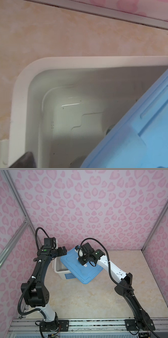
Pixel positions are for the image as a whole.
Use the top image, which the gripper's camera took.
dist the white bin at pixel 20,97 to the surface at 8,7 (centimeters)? 27.4 cm.
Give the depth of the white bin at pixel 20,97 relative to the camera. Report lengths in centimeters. 17.5 cm.
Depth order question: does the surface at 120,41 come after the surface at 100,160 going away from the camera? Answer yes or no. Yes.
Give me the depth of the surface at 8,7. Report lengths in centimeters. 37.5 cm.
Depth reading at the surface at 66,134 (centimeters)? 33.7 cm.
